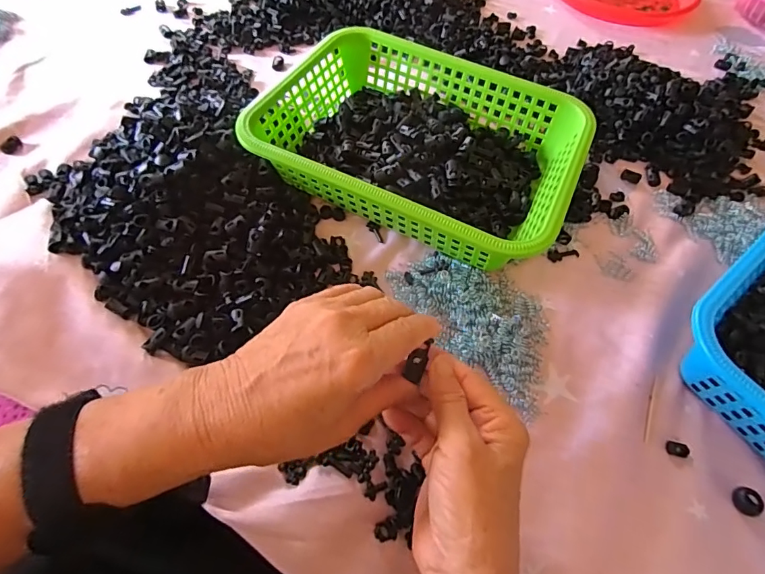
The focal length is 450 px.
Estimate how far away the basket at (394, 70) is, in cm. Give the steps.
Edge pixels: (248, 105), (564, 221)
Real span ≈ 33.8 cm
Apparent span = √((564 − 248)² + (221 − 105)²) = 337 px
Depth = focal length × real span ÷ apparent span = 450 × 33.8 ÷ 337 = 45.1 cm
